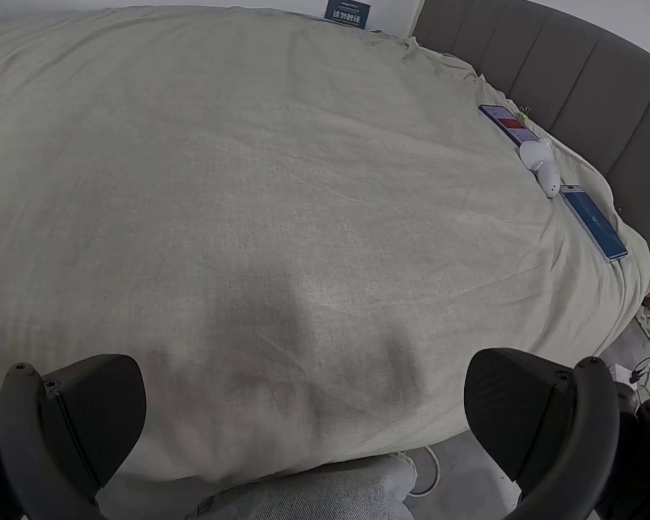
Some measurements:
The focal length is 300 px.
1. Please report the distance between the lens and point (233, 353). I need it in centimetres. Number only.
14.0
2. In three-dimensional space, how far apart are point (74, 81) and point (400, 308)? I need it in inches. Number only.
17.0
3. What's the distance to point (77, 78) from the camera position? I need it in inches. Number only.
9.3
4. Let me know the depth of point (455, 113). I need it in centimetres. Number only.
42.3
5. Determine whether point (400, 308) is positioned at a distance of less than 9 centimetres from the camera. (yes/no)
No
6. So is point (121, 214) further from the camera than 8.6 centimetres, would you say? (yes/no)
Yes
